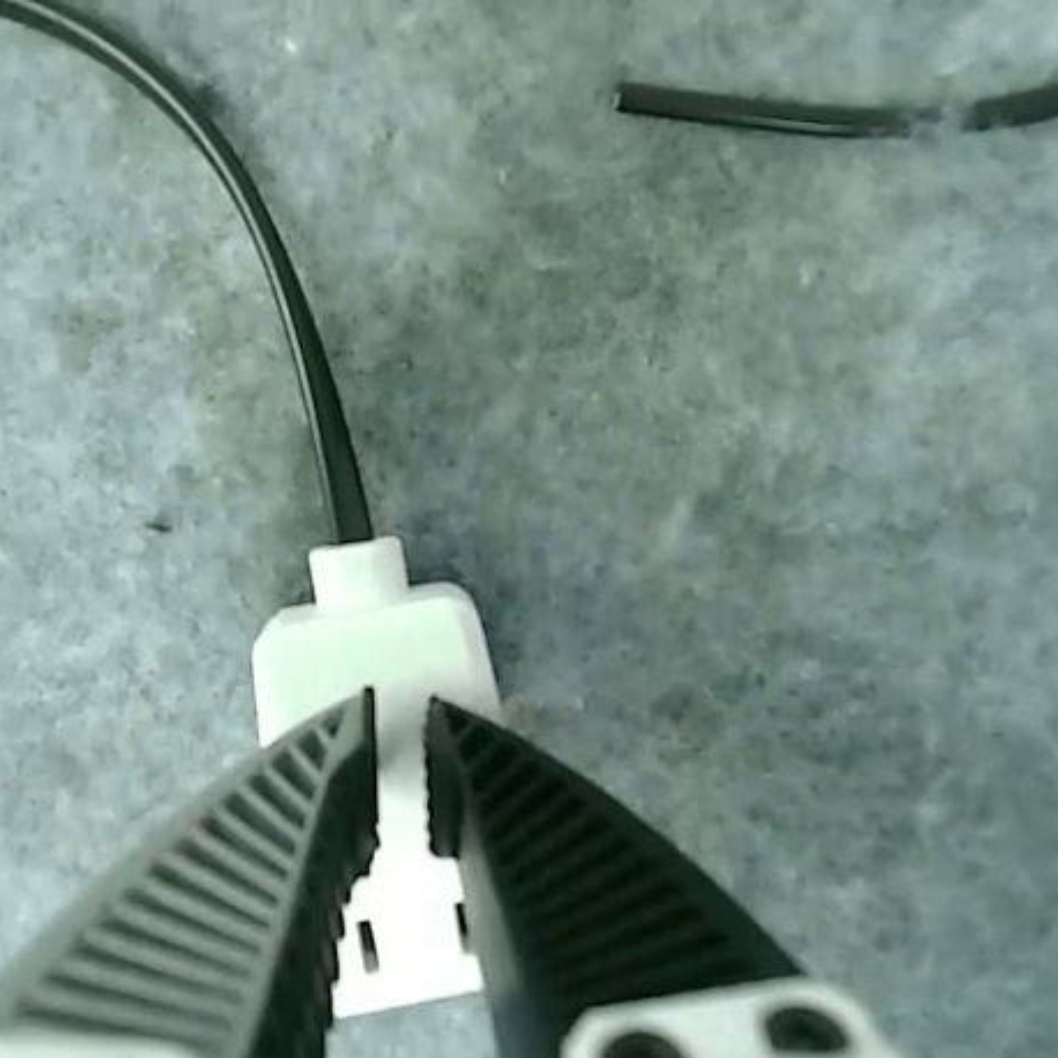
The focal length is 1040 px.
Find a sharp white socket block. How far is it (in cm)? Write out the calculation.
Position in the image: (375, 671)
Opposite edges: (345, 546), (435, 999)
Apparent size = √((435 − 345)² + (999 − 546)²) = 462 px
True size ≈ 5.4 cm
Distance from the camera = focal length × true size / apparent size = 1040 × 5.4 / 462 = 12.2 cm
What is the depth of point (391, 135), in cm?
12.0
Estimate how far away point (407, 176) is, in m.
0.12
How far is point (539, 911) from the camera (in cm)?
8.6
